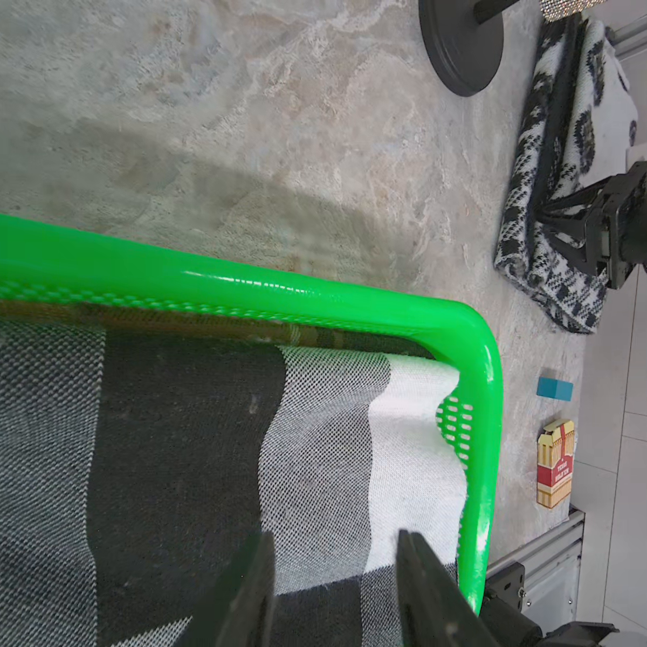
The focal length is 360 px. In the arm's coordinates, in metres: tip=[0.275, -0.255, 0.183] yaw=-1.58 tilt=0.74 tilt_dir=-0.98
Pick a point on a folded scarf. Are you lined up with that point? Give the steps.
Folded scarf: at (171, 447)
Spot straight below the gripper: (225, 432)
Gap right in the picture ≈ -0.022 m
Gap up in the picture ≈ -0.002 m
Picture right, in the arm's axes = (cos(yaw), sin(yaw)) = (cos(-1.58), sin(-1.58)) = (-0.009, -1.000)
Picture up, in the arm's axes = (-sin(yaw), cos(yaw)) = (1.000, -0.009)
Move = gap right * picture right + gap up * picture up = -0.022 * (-0.009, -1.000) + (-0.002) * (1.000, -0.009) = (-0.002, 0.022) m
Target = tip + move = (0.275, -0.255) + (-0.002, 0.022) = (0.273, -0.233) m
Length of the move = sqrt((-0.002)^2 + 0.022^2) = 0.022 m
Lined up (within 0.02 m)? 0.022 >= 0.02, so no
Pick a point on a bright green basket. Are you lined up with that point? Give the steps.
Bright green basket: at (228, 280)
Spot straight below the gripper: (225, 432)
Gap right in the picture ≈ -0.002 m
Gap up in the picture ≈ 0.066 m
Picture right, in the arm's axes = (cos(yaw), sin(yaw)) = (cos(-1.58), sin(-1.58)) = (-0.009, -1.000)
Picture up, in the arm's axes = (-sin(yaw), cos(yaw)) = (1.000, -0.009)
Move = gap right * picture right + gap up * picture up = -0.002 * (-0.009, -1.000) + 0.066 * (1.000, -0.009) = (0.066, 0.001) m
Target = tip + move = (0.275, -0.255) + (0.066, 0.001) = (0.341, -0.254) m
Length of the move = sqrt(0.066^2 + 0.001^2) = 0.066 m
Lined up (within 0.02 m)? 0.066 >= 0.02, so no
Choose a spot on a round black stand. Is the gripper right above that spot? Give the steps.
Round black stand: at (462, 45)
Spot straight below the gripper: (225, 432)
Gap right in the picture ≈ 0.247 m
Gap up in the picture ≈ 0.278 m
Picture right, in the arm's axes = (cos(yaw), sin(yaw)) = (cos(-1.58), sin(-1.58)) = (-0.009, -1.000)
Picture up, in the arm's axes = (-sin(yaw), cos(yaw)) = (1.000, -0.009)
Move = gap right * picture right + gap up * picture up = 0.247 * (-0.009, -1.000) + 0.278 * (1.000, -0.009) = (0.276, -0.250) m
Target = tip + move = (0.275, -0.255) + (0.276, -0.250) = (0.551, -0.505) m
Length of the move = sqrt(0.276^2 + (-0.250)^2) = 0.372 m
Lined up (within 0.02 m)? 0.372 >= 0.02, so no
